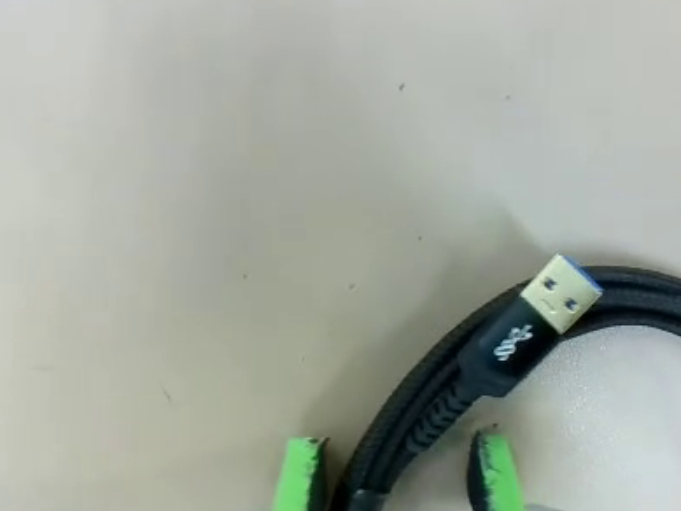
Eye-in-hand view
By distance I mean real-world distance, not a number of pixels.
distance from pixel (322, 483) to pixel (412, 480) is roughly 1.0 inches
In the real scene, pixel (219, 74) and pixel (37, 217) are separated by 2.5 inches, point to point.
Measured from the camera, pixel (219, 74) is 6.1 inches away.
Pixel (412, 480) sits 6.3 inches from the camera.
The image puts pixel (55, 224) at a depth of 6.3 inches.
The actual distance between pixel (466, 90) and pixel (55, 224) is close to 4.5 inches.
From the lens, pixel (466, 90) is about 5.9 inches away.
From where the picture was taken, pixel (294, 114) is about 6.1 inches away.
